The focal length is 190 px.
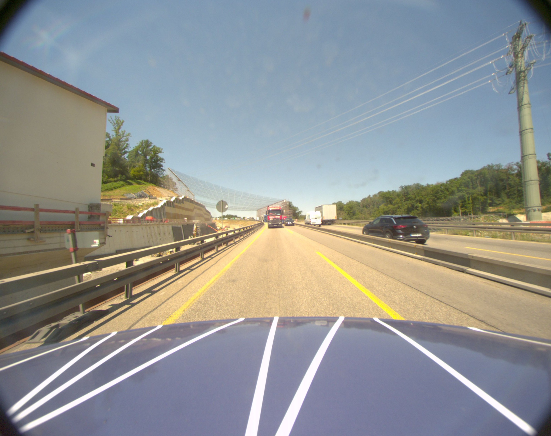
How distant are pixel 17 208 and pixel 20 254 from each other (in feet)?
6.17

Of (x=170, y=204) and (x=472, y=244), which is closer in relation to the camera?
(x=472, y=244)

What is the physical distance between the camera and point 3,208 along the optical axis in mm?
7237

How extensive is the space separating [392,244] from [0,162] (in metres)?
15.3

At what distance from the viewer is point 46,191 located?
8.61m

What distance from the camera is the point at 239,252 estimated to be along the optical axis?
10216 millimetres

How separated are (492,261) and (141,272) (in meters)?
10.4

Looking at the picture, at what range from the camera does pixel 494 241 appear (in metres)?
10.3

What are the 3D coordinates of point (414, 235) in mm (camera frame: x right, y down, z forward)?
(5778, 652, 8100)

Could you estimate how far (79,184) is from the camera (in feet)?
33.1

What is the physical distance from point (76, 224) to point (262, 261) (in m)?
9.15

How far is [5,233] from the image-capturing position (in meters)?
6.89

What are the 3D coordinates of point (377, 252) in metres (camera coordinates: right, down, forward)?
(4.58, 1.44, 8.77)

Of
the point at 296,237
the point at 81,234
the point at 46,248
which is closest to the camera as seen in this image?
the point at 46,248

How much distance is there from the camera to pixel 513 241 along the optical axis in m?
10.3

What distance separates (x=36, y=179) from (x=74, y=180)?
1.60 m

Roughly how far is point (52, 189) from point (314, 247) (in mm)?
12908

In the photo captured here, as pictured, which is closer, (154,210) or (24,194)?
(24,194)

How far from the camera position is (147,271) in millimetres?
4211

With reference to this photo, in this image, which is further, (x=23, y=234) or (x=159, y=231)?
(x=159, y=231)

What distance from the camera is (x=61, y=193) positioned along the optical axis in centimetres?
922

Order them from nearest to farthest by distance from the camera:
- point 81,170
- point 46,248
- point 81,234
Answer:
1. point 46,248
2. point 81,234
3. point 81,170

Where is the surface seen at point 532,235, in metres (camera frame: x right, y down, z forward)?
(12.59, 0.74, 9.51)
